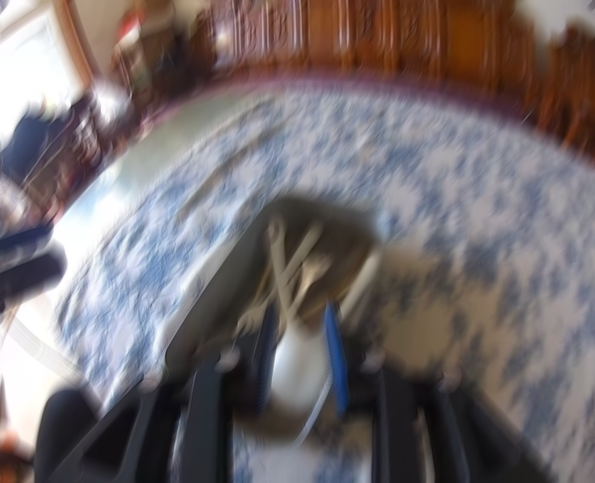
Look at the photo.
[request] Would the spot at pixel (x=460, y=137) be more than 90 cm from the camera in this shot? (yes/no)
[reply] No
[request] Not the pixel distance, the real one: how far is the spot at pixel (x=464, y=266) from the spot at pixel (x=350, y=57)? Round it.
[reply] approx 124 cm
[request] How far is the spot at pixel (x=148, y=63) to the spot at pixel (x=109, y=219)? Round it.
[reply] Approximately 161 cm.
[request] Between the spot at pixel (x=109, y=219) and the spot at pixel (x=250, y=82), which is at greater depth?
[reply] The spot at pixel (x=250, y=82), it's more distant.
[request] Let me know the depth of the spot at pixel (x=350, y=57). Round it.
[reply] Roughly 101 cm.
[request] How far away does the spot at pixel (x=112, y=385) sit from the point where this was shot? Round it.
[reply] About 20 cm.
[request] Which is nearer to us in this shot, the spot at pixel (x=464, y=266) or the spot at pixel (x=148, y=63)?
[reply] That's the spot at pixel (x=464, y=266).
